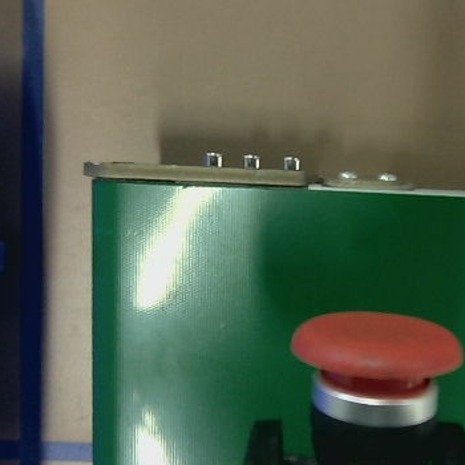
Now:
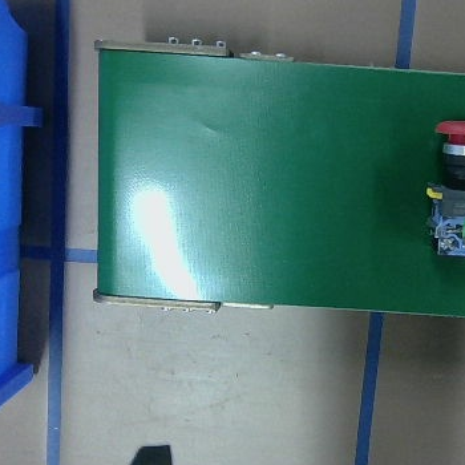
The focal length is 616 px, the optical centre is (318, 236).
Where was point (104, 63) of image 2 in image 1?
[101, 198]
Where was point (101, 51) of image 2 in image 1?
[97, 180]
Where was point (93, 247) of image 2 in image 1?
[84, 440]
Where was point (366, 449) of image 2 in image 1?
out of view
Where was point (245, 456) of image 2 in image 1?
out of view
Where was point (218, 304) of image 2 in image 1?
out of view
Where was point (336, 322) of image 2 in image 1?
out of view
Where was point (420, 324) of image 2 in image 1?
out of view
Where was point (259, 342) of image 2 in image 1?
out of view
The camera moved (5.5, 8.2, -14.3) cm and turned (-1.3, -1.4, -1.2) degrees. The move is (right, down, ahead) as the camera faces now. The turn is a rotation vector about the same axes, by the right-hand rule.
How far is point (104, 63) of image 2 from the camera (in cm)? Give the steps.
Same point in image 1: (101, 198)
Lens distortion: small
Without the rotation = (101, 198) rotated by (1.3, 1.4, 1.2) degrees = (118, 180)
Parallax in y = 180 − 63 = 117 px
Pixels from centre = 180 − 236 = -56 px
Depth = (focal length × move down − pixels from centre × move ahead) / parallax = (616 × 8.2 − (-56) × (-14.3)) / 117 = (5051.2 − 800.8) / 117 = 4250.4 / 117 = 36.3 cm
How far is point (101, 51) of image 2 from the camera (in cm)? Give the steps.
Same point in image 1: (97, 180)
Lens distortion: small
Without the rotation = (97, 180) rotated by (1.3, 1.4, 1.2) degrees = (115, 162)
Parallax in y = 162 − 51 = 111 px
Pixels from centre = 162 − 236 = -74 px
Depth = (focal length × move down − pixels from centre × move ahead) / parallax = (616 × 8.2 − (-74) × (-14.3)) / 111 = (5051.2 − 1058.2) / 111 = 3993 / 111 = 36.0 cm
